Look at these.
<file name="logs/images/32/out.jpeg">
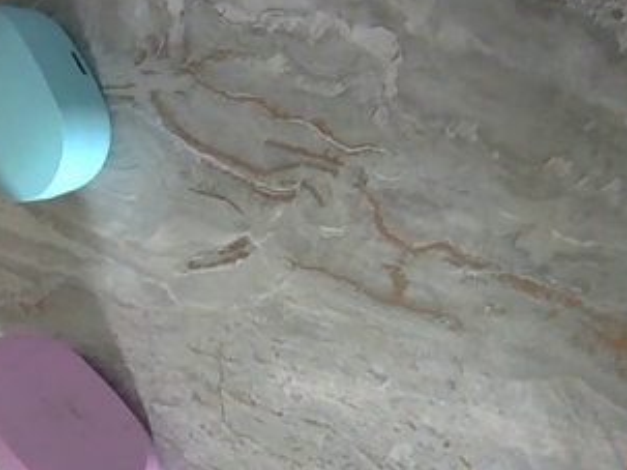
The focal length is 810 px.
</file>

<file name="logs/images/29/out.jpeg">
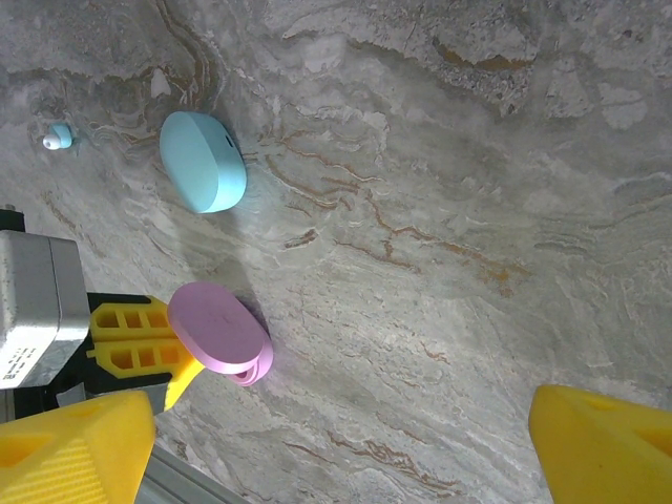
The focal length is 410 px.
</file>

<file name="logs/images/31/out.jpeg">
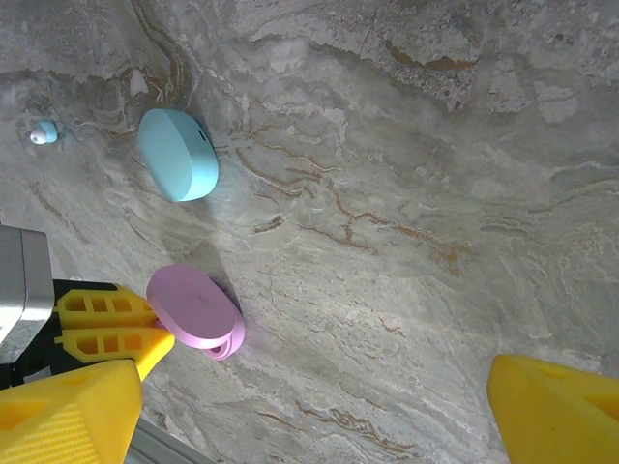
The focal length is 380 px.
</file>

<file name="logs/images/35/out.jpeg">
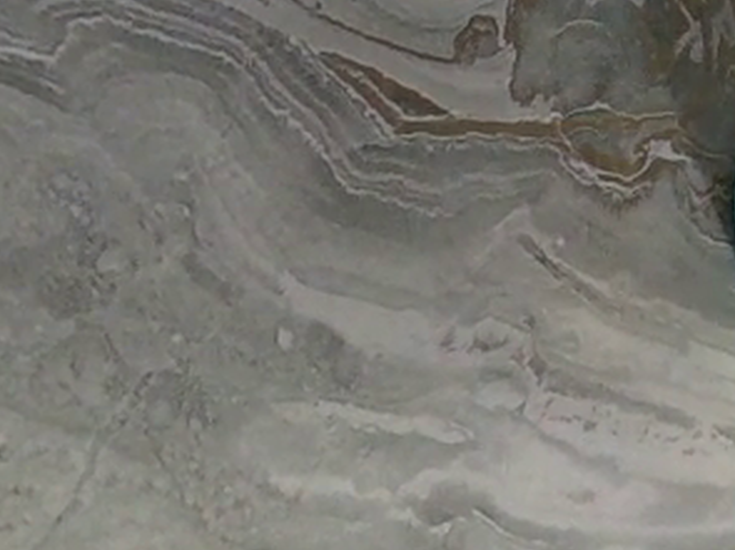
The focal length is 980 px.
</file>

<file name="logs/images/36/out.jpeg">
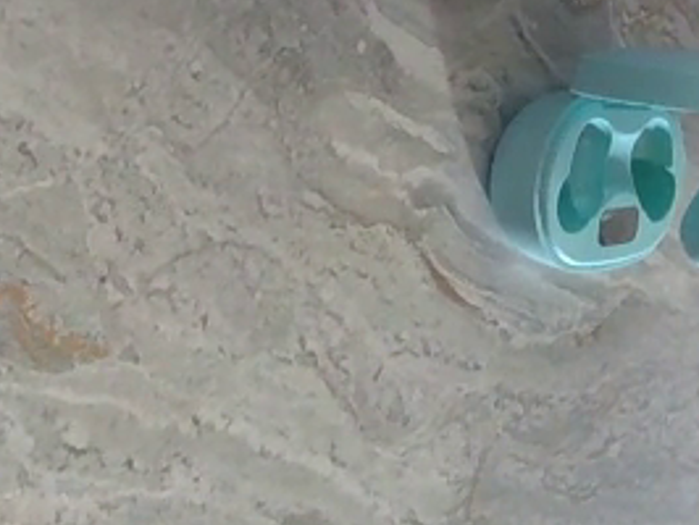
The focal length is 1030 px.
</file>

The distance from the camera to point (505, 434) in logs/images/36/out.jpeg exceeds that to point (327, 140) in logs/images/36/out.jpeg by six centimetres.
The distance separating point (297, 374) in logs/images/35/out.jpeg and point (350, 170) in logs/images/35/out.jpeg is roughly three centimetres.
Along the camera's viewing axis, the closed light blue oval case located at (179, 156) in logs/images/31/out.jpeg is twenty-two centimetres out.
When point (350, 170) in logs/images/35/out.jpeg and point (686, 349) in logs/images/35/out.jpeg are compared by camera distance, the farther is point (686, 349) in logs/images/35/out.jpeg.
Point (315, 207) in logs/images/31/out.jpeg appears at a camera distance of twenty centimetres.
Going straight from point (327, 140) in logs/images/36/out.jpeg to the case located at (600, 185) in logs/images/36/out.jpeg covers seven centimetres.
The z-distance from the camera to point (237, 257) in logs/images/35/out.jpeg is thirteen centimetres.
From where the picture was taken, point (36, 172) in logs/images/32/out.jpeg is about twenty-two centimetres away.
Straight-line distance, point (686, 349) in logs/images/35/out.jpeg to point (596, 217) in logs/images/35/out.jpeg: three centimetres.
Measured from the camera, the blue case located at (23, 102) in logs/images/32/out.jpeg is twenty-two centimetres away.
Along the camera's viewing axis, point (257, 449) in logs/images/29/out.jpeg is twenty-eight centimetres out.
